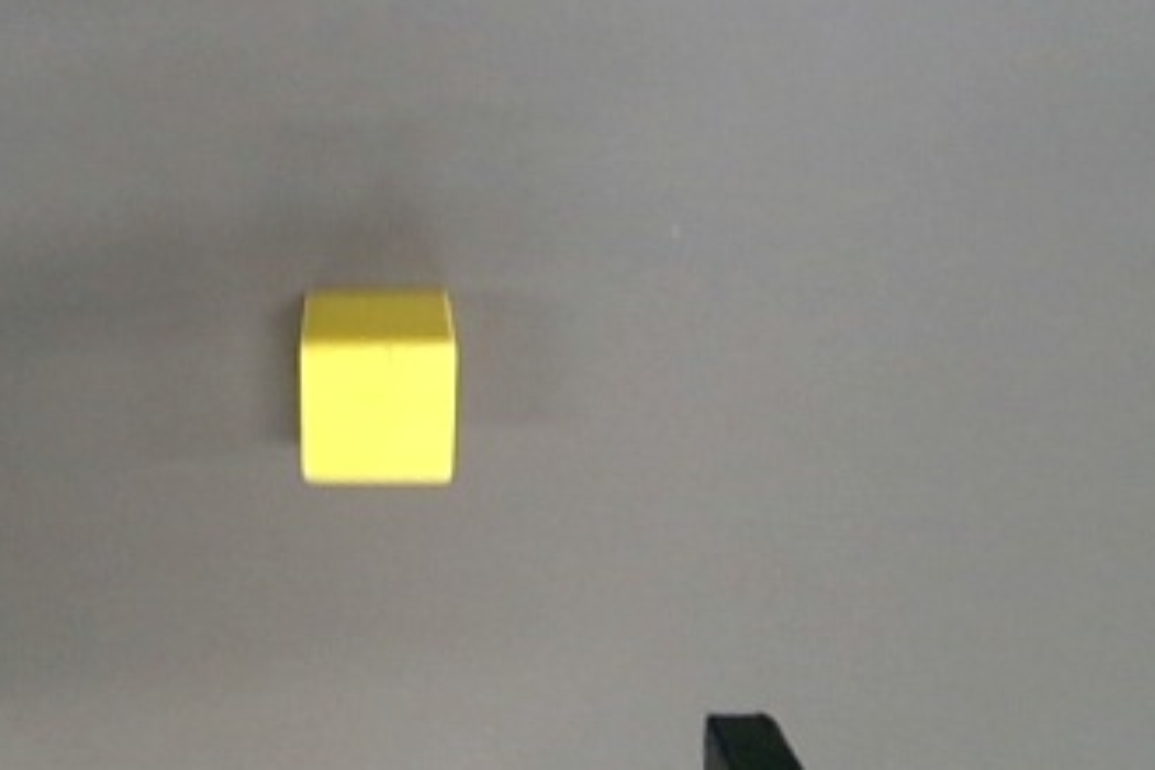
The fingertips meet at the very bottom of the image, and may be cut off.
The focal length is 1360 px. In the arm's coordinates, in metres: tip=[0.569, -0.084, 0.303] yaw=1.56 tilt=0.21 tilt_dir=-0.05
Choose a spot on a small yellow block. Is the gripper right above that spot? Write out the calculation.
Small yellow block: pixel (376, 348)
Spot straight below the gripper: (360, 141)
Offset right in the image ≈ 0.005 m
Offset up in the image ≈ -0.055 m
Image right, in the arm's axes = (cos(yaw), sin(yaw)) = (cos(1.56), sin(1.56)) = (0.011, 1.000)
Image up, in the arm's axes = (-sin(yaw), cos(yaw)) = (-1.000, 0.011)
Move = offset right × image right + offset up × image up = 0.005 × (0.011, 1.000) + (-0.055) × (-1.000, 0.011) = (0.055, 0.004) m
Target = tip + move = (0.569, -0.084) + (0.055, 0.004) = (0.624, -0.080) m
Length of the move = √(0.055² + 0.004²) = 0.055 m
Lined up (within 0.02 m)? 0.055 ≥ 0.02, so no
